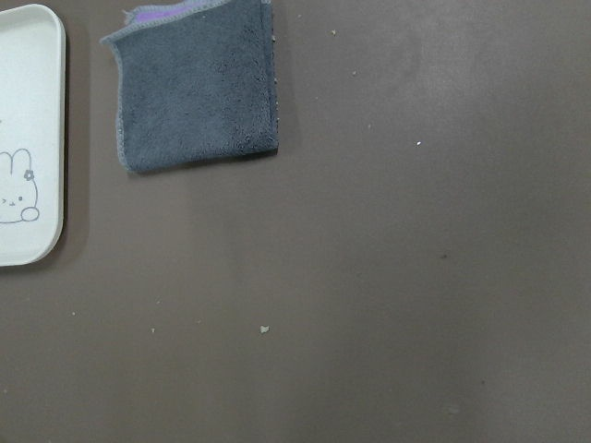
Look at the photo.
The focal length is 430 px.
pixel 394,273 vs pixel 162,25, which is further away Answer: Pixel 162,25.
Estimate the distance from the camera to pixel 56,245. [cm] Answer: 34.7 cm.
How much distance separates the camera from pixel 100,74, in cm? Answer: 35.6 cm.
Distance, pixel 427,261 to pixel 98,387, in cm? Answer: 26.0 cm.
How far from the camera would you say pixel 427,261 is, in cm? Answer: 27.4 cm.
Please tell me the depth of pixel 98,387 as seen from the camera. [cm] Answer: 32.4 cm.
